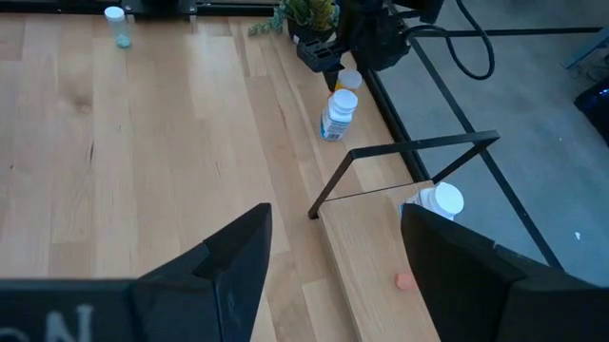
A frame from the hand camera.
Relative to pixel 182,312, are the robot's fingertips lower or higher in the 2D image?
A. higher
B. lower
A
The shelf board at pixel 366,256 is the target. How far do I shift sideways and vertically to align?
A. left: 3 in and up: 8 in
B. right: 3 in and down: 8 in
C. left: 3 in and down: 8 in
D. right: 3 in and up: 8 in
B
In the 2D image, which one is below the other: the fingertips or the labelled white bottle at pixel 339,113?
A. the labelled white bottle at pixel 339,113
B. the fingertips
B
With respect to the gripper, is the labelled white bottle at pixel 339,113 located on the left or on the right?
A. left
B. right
B
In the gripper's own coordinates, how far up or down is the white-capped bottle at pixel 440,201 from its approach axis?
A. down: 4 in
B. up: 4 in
A
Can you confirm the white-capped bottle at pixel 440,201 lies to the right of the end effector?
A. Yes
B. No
A
